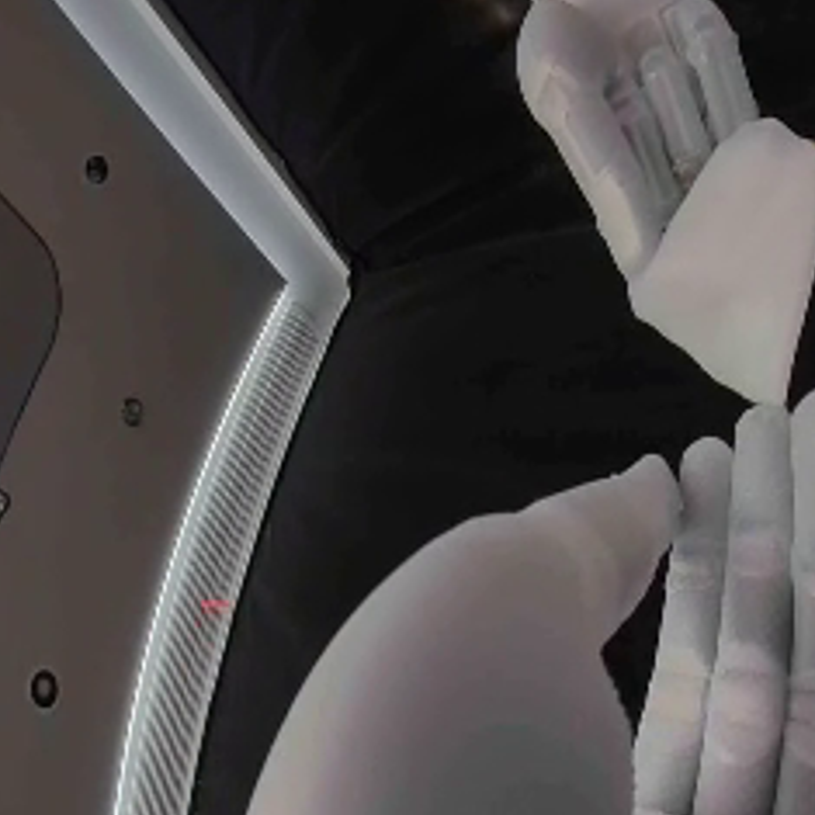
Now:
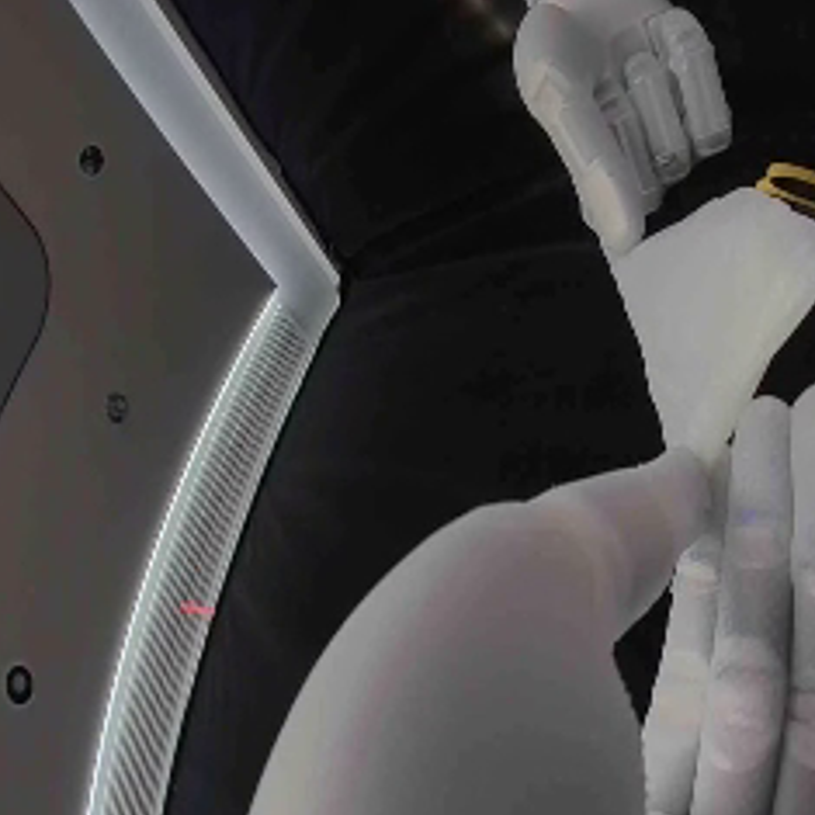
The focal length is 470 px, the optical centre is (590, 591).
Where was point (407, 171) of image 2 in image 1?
[413, 162]
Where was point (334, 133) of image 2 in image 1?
[338, 128]
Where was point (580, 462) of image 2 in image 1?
[596, 444]
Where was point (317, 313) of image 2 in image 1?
[327, 308]
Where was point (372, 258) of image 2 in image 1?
[381, 249]
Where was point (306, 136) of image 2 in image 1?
[311, 133]
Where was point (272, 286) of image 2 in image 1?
[282, 282]
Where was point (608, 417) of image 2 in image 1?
[618, 400]
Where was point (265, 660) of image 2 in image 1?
[286, 653]
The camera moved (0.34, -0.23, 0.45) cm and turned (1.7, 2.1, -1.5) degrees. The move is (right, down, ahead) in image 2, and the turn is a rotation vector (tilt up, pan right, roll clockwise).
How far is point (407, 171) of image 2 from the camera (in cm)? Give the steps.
Same point in image 1: (413, 162)
Lens distortion: too large to triangulate
Estimated depth ≈ 113.6 cm
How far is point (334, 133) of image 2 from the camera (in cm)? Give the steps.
Same point in image 1: (338, 128)
Lens distortion: too large to triangulate
Estimated depth ≈ 105.8 cm
